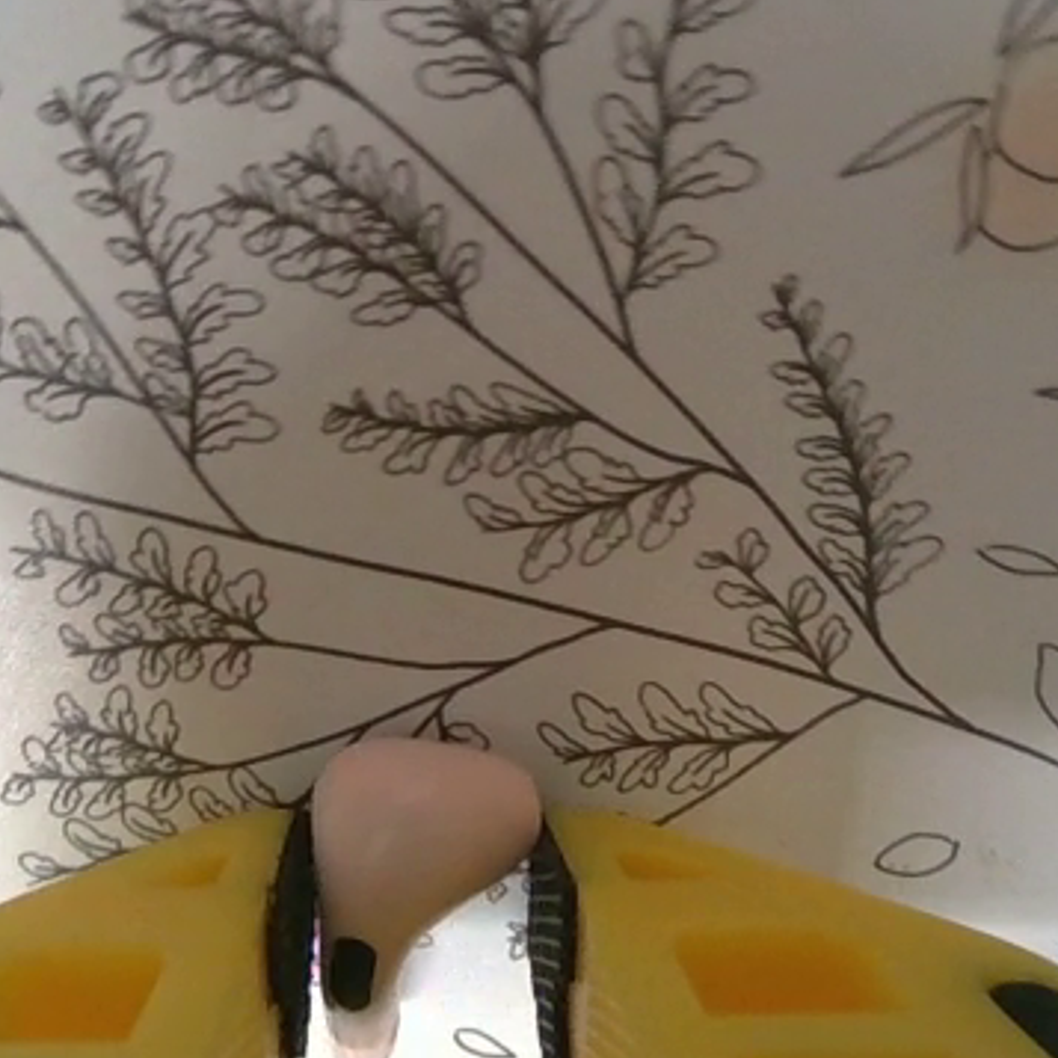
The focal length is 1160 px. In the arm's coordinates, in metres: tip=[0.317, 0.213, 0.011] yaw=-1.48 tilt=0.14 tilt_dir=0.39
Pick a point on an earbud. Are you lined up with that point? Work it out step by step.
Earbud: at (413, 831)
Going straight down, the gripper lands at: (420, 860)
Offset right in the picture ~ 0.000 m
Offset up in the picture ~ 0.007 m
Picture right, in the arm's axes = (cos(yaw), sin(yaw)) = (cos(-1.48), sin(-1.48)) = (0.091, -0.996)
Picture up, in the arm's axes = (-sin(yaw), cos(yaw)) = (0.996, 0.091)
Move = offset right * picture right + offset up * picture up = 0.000 * (0.091, -0.996) + 0.007 * (0.996, 0.091) = (0.007, 0.001) m
Target = tip + move = (0.317, 0.213) + (0.007, 0.001) = (0.324, 0.214) m
Distance to move = sqrt(0.007**2 + 0.001**2) = 0.007 m
Lined up (within 0.02 m)? 0.007 < 0.02, so yes
